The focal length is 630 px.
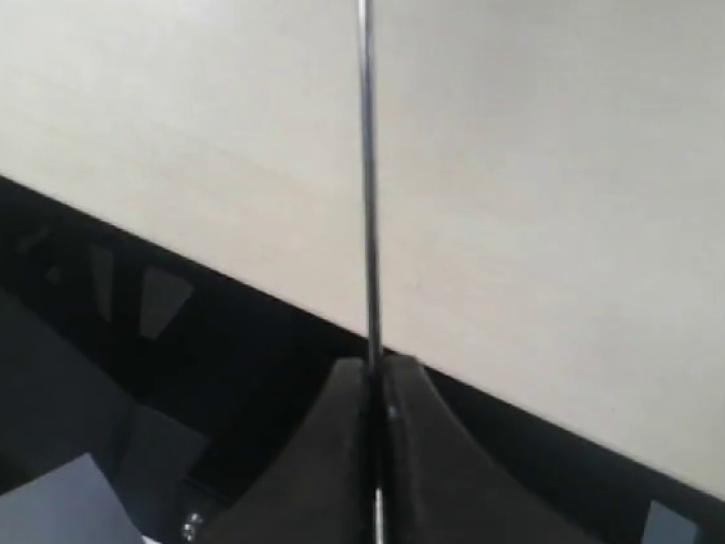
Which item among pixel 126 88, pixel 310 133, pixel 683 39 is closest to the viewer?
pixel 683 39

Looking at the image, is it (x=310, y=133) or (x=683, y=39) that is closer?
(x=683, y=39)

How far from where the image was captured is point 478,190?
0.181m

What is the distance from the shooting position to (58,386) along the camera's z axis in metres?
0.363

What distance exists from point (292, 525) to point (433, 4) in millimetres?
142

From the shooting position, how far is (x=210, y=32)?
195mm

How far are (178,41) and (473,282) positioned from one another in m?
0.121

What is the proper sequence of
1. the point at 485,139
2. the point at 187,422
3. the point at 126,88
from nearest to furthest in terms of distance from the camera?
the point at 485,139 → the point at 126,88 → the point at 187,422

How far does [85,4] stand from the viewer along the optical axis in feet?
0.687

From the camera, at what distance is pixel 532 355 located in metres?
0.193

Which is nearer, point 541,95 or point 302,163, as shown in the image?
point 541,95

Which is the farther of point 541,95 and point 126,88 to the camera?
point 126,88

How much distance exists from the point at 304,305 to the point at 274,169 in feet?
0.158

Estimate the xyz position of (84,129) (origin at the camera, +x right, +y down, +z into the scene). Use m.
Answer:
(-0.100, -0.052, 0.229)

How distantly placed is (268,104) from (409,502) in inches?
5.93

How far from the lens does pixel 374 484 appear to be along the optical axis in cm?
10.7

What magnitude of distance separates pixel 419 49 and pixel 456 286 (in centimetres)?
7.1

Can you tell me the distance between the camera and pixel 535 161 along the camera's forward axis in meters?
0.172

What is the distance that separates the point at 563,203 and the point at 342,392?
10.0 cm

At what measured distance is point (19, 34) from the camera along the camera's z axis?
0.225 metres

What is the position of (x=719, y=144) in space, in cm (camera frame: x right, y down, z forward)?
(8.7, -3.1, 15.3)

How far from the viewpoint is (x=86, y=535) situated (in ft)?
0.876

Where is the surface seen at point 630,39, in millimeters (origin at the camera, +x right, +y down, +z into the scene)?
(65, -57, 152)
